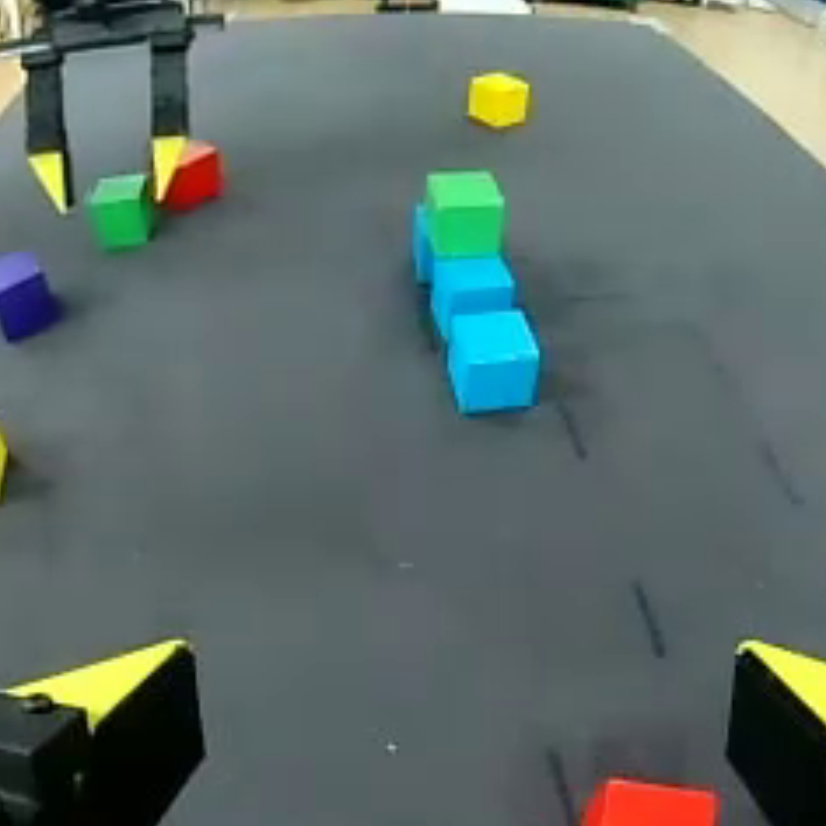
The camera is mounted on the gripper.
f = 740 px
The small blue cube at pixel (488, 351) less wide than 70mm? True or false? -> True.
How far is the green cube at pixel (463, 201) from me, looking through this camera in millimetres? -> ~317mm.
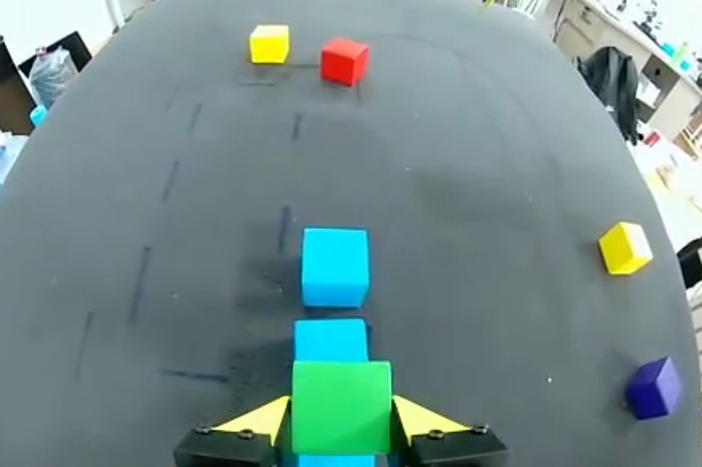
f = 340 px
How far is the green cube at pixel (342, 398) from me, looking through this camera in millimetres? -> ~95mm.
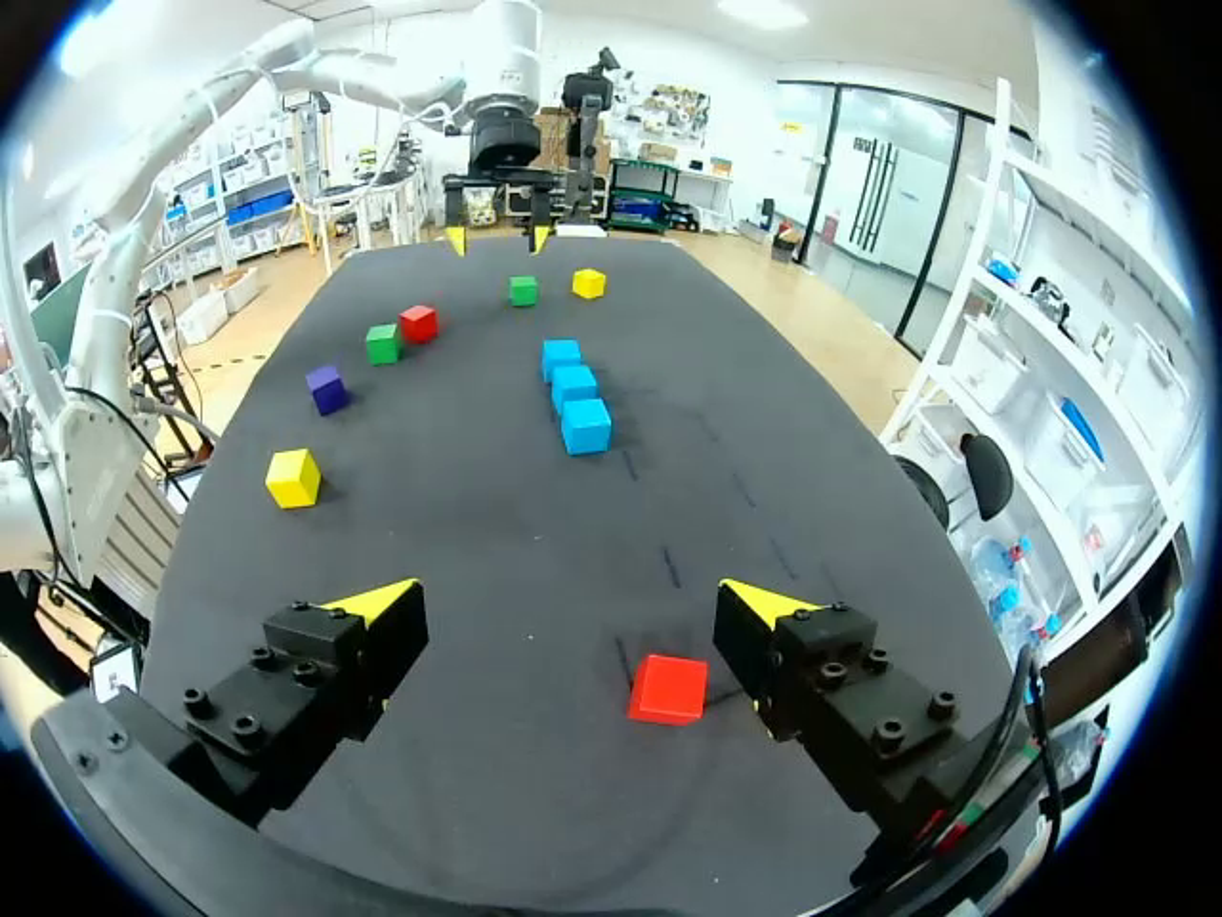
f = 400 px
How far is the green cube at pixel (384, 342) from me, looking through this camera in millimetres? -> ~358mm.
